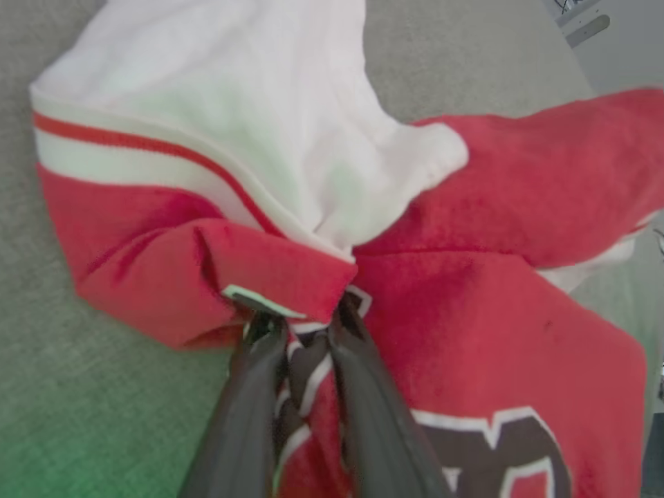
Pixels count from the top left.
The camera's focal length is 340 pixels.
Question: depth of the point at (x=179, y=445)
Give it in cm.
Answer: about 9.8 centimetres

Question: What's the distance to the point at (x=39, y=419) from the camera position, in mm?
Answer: about 80 millimetres

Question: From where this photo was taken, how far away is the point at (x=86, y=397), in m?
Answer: about 0.088 metres

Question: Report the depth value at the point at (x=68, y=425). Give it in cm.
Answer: about 8.4 centimetres

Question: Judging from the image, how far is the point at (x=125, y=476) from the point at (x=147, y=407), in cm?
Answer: about 1.8 centimetres

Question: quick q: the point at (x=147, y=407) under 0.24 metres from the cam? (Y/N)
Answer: Y

